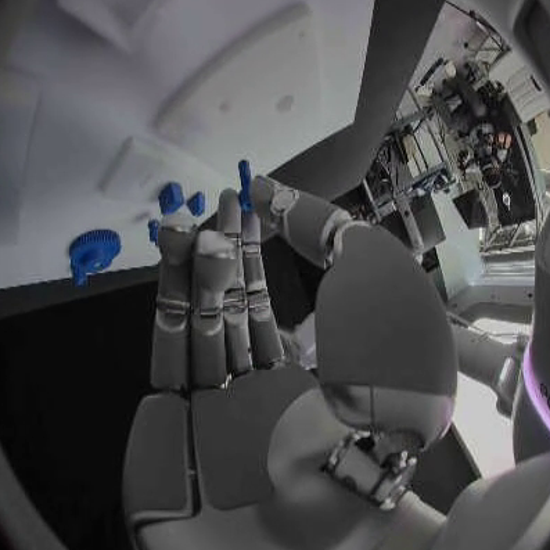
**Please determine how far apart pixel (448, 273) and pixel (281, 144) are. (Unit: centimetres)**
about 388.1 centimetres

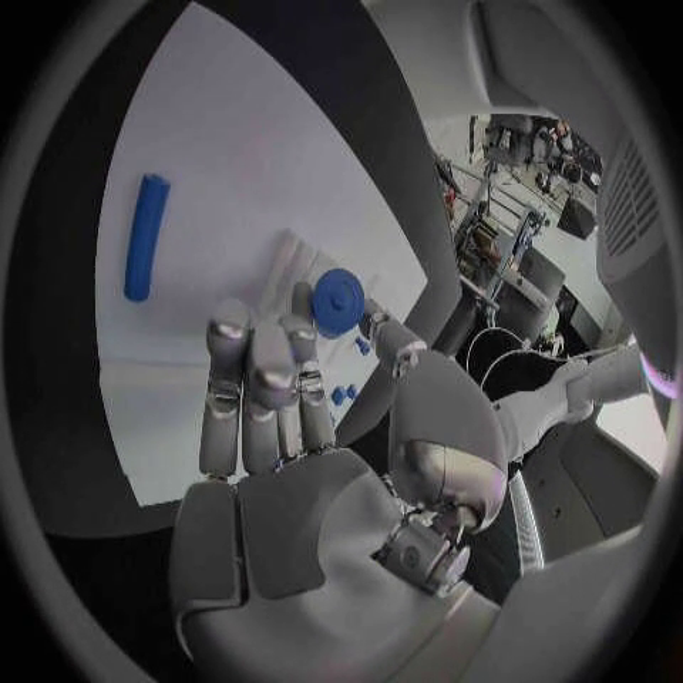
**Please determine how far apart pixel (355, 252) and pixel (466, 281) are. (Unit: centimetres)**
about 122.1 centimetres

